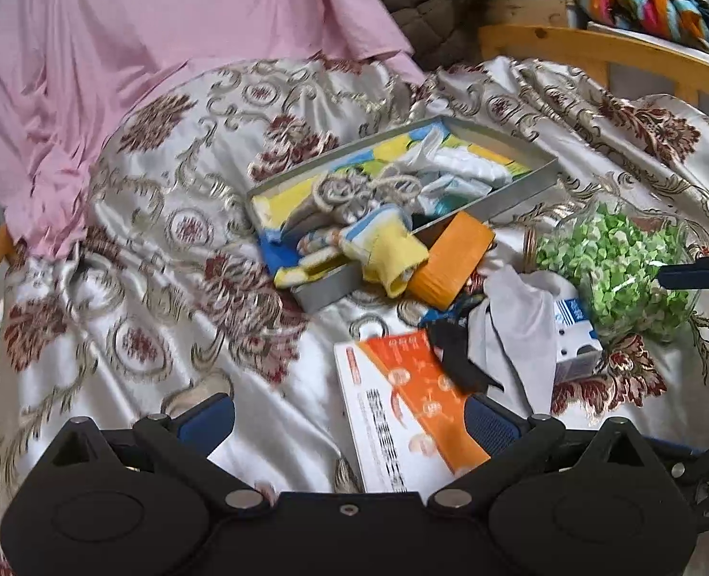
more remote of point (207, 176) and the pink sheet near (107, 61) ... The pink sheet near (107, 61)
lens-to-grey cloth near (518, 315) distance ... 9.4 inches
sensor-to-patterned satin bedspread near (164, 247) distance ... 16.3 inches
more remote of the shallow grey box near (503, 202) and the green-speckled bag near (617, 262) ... The shallow grey box
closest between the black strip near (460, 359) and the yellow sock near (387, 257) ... The black strip
